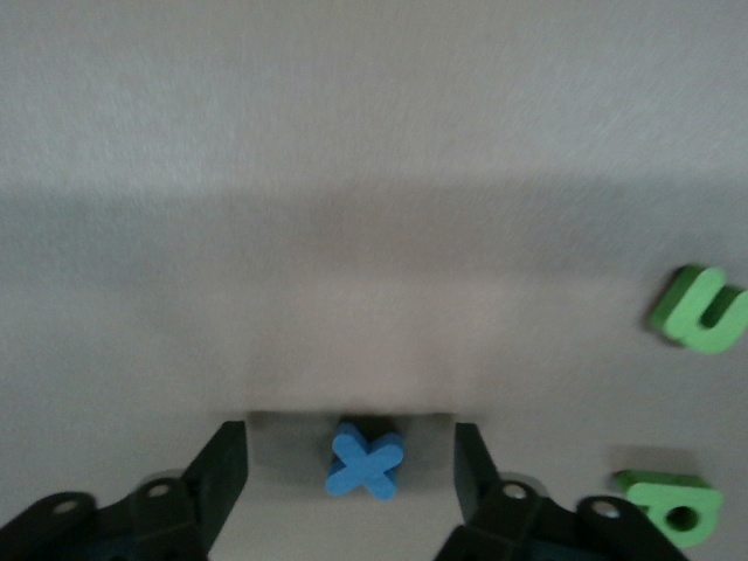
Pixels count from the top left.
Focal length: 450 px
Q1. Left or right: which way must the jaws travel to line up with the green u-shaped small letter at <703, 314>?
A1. right

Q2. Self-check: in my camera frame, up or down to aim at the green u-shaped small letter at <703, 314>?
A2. up

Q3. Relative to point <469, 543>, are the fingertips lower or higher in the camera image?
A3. higher

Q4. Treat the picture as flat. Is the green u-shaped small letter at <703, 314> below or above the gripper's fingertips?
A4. above

